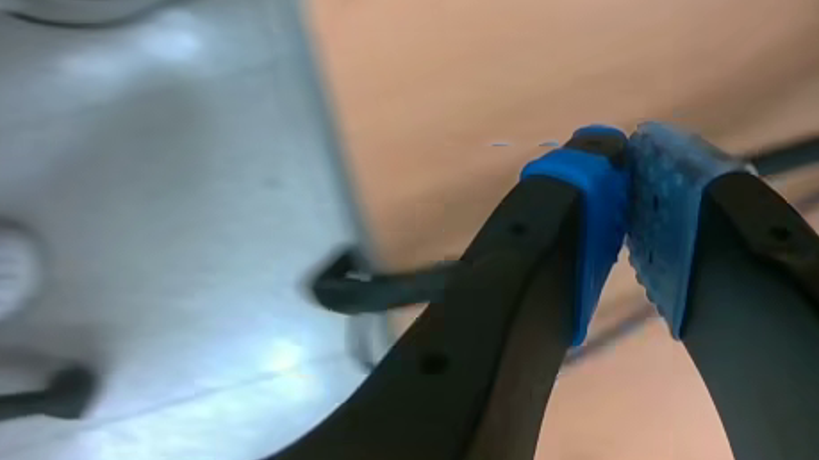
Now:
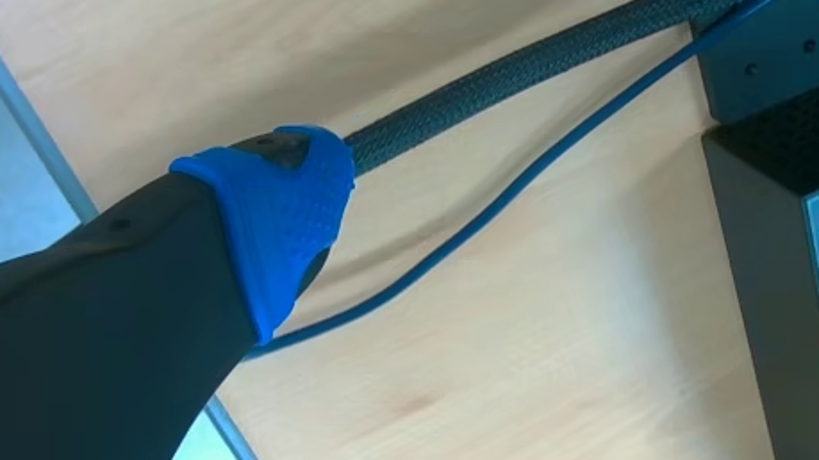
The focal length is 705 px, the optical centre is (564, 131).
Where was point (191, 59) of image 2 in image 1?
[467, 139]
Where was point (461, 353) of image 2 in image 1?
[624, 422]
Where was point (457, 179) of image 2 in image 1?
hidden
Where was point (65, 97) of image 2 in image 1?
[373, 156]
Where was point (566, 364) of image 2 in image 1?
[712, 450]
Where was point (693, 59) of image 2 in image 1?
out of view
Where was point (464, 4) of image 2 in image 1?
[676, 121]
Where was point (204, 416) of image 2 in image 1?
hidden
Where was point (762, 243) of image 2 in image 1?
out of view
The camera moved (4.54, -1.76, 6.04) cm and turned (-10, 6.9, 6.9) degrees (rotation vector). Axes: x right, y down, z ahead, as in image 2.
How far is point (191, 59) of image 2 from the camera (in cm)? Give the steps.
Same point in image 1: (467, 139)
Lens distortion: small
Corrected for the turn = (467, 139) rotated by (10, -6.9, -6.9) degrees = (371, 31)
Shift in x = 371 - 191 = 180 px
Pixels from centre = 371 - 564 = -193 px
Depth = (focal length · move right - pixels from centre · move ahead) / shift = (705 · 4.54 - (-193) · 6.04) / 180 = (3200.7 - (-1165.72)) / 180 = 4366.42 / 180 = 24.3 cm
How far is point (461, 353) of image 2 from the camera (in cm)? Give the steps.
Same point in image 1: (624, 422)
Lens distortion: small
Corrected for the turn = (624, 422) rotated by (10, -6.9, -6.9) degrees = (563, 282)
Shift in x = 563 - 461 = 102 px
Pixels from centre = 563 - 564 = -1 px
Depth = (focal length · move right - pixels from centre · move ahead) / shift = (705 · 4.54 - (-1) · 6.04) / 102 = (3200.7 - (-6.04)) / 102 = 3206.74 / 102 = 31.4 cm
